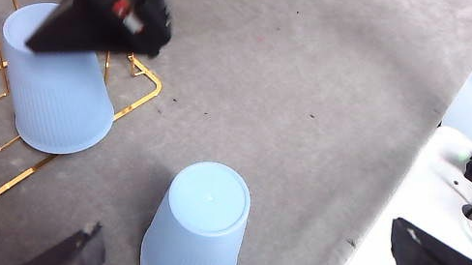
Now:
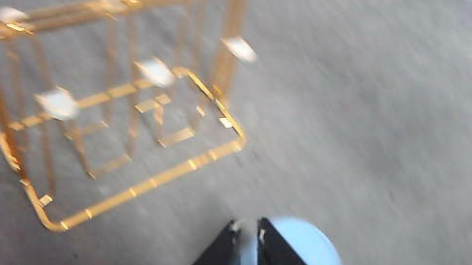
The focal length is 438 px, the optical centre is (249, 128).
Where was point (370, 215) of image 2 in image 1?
[295, 138]
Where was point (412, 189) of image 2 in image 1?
[332, 107]
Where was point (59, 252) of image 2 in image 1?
out of view
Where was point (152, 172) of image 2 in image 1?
hidden
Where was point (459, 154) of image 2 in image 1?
[373, 67]
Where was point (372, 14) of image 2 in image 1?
out of view
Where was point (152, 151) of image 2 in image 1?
hidden
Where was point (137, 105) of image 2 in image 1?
hidden
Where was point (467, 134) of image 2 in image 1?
[379, 47]
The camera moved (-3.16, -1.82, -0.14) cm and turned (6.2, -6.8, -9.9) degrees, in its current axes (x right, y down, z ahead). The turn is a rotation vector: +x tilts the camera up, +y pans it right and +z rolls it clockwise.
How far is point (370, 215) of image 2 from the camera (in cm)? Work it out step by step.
Same point in image 1: (295, 138)
Lens distortion: small
With the camera's turn undone = (295, 138) rotated by (-6.2, 6.8, 9.9) degrees = (342, 199)
Parallax in x = 342 - 370 = -28 px
Pixels from centre = 342 - 249 = 93 px
Depth = (focal length * move right - pixels from centre * move ahead) / parallax = (438 * (-3.16) - 93 * (-0.14)) / (-28) = (-1384.08 - (-13.02)) / (-28) = -1371.06 / (-28) = 49.0 cm
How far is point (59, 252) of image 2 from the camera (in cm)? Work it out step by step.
Same point in image 1: out of view, so can't triangulate
Depth by eye: about 39.1 cm
